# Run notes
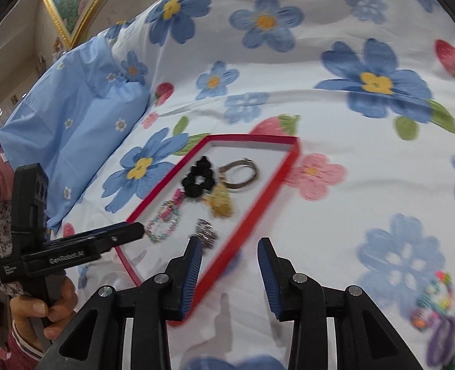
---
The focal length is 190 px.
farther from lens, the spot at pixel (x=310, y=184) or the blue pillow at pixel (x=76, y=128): the blue pillow at pixel (x=76, y=128)
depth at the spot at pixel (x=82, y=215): 0.427 m
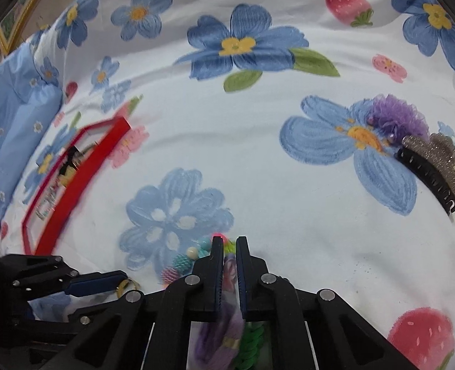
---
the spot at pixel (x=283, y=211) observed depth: 0.137 m
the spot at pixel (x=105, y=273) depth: 0.125 m
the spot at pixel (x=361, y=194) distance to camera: 0.122 m
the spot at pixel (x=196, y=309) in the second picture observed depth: 0.063 m
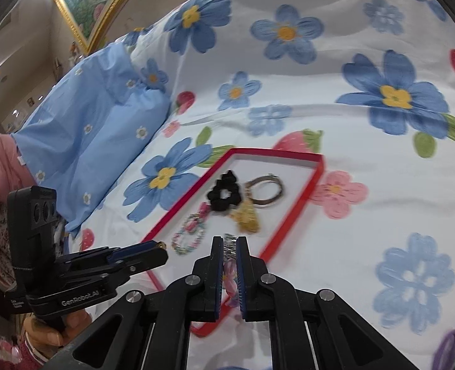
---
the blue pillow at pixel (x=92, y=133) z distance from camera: 0.662 m
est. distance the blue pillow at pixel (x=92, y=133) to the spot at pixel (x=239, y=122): 0.649 m
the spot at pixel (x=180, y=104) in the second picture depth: 0.264 m
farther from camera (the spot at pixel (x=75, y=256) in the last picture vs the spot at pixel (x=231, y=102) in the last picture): the spot at pixel (x=231, y=102) in the last picture
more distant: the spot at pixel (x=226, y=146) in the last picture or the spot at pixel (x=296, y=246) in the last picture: the spot at pixel (x=226, y=146) in the last picture
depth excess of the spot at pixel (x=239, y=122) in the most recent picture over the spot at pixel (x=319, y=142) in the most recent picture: 0.157 m
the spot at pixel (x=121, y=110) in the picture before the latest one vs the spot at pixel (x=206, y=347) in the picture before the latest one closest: the spot at pixel (x=206, y=347) in the picture before the latest one
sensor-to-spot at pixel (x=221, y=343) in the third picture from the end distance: 0.136 m
